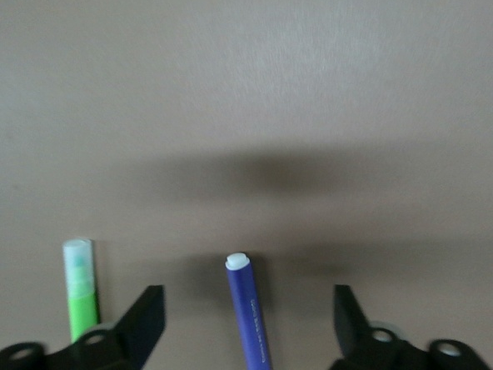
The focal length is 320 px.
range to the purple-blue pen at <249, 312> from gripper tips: 1.7 in
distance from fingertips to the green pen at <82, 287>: 4.7 in
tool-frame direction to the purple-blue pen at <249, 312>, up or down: down
